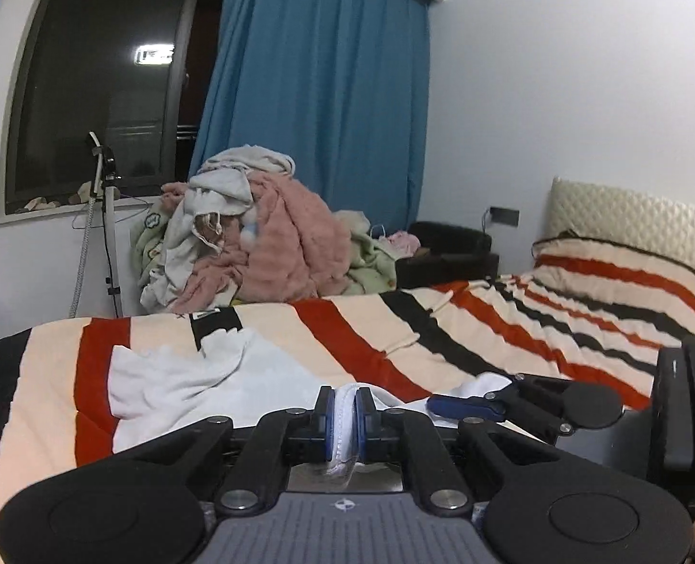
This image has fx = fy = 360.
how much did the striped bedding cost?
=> can't tell the price of the bedding from a photo.
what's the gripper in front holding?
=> a bit of white cloth
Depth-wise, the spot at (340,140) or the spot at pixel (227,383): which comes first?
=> The spot at pixel (227,383).
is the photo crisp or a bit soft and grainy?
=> a bit soft and grainy
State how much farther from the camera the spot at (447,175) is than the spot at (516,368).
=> Roughly 5.0 ft.
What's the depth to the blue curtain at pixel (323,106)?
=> Roughly 6.0 ft.
